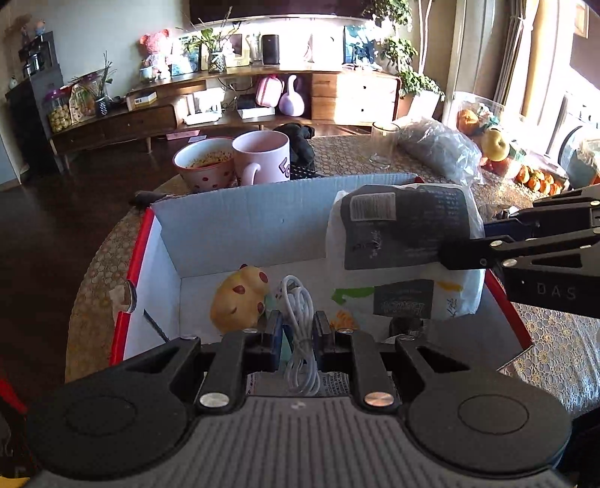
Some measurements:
| camera distance difference the spot at 358,114 vs the spot at 486,172 | 101.0 centimetres |
| the spot at 168,26 depth | 127.3 centimetres |
| sensor-to-spot at 432,304 distance | 17.4 centimetres |
| nearest to cam (the spot at 83,335|the spot at 452,191) | the spot at 452,191 |
| range the spot at 168,26 to the spot at 432,304 | 210.8 centimetres |
